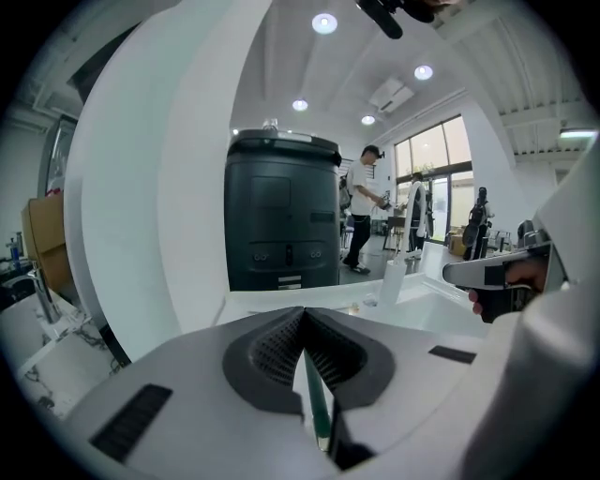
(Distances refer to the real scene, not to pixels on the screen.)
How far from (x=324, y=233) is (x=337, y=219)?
9.6cm

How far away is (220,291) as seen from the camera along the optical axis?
12.04 inches

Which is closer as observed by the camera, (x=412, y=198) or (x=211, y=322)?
(x=211, y=322)

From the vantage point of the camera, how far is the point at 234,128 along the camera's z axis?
4097 millimetres

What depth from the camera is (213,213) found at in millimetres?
273

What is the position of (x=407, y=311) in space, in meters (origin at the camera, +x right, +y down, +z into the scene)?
(0.279, 0.192, 0.298)

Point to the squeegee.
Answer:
[317,398]

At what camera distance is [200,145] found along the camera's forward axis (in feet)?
0.597

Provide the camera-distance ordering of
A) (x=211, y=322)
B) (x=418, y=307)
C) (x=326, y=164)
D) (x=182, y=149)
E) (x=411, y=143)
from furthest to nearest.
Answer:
(x=411, y=143) → (x=326, y=164) → (x=418, y=307) → (x=211, y=322) → (x=182, y=149)

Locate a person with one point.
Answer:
(361, 211)

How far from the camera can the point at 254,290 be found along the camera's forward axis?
0.554 m

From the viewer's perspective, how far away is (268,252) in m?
0.546

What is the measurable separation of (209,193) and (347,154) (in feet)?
20.456

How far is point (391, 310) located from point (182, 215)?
0.482 metres

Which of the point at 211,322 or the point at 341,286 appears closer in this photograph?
the point at 211,322

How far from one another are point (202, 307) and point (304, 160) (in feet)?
1.892

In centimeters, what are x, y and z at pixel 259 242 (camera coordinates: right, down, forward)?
(-16.3, 1.3, 53.3)

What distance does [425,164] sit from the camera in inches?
148.45

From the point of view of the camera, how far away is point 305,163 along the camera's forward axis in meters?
0.535
